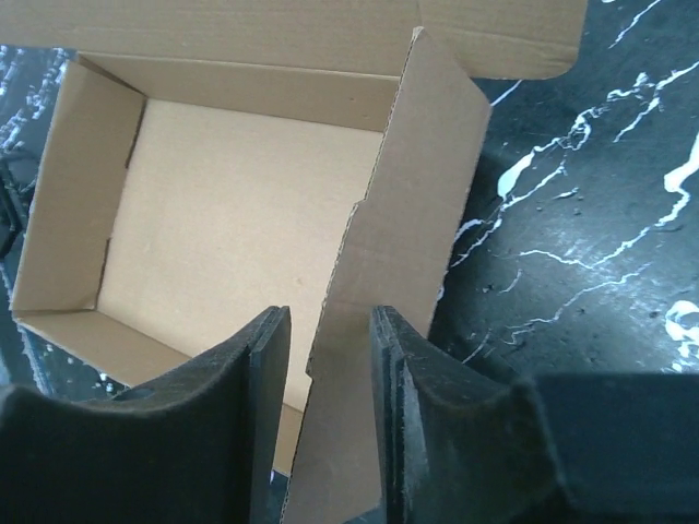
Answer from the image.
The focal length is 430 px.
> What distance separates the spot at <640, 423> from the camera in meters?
0.032m
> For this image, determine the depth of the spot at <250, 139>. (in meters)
0.301m
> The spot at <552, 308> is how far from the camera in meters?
0.208m
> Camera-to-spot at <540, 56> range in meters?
0.143m
